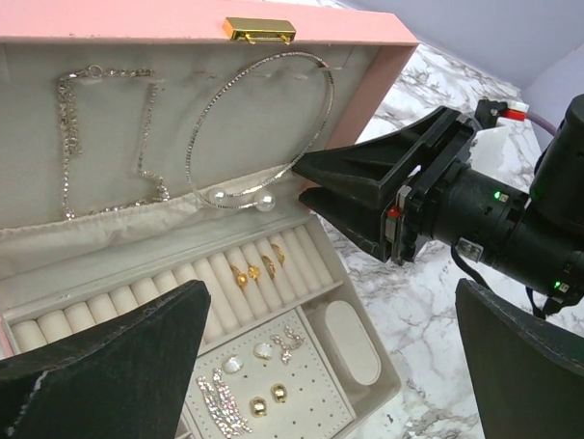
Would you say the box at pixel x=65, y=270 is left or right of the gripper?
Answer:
left
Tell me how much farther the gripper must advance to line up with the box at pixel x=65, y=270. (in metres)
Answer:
0.063 metres
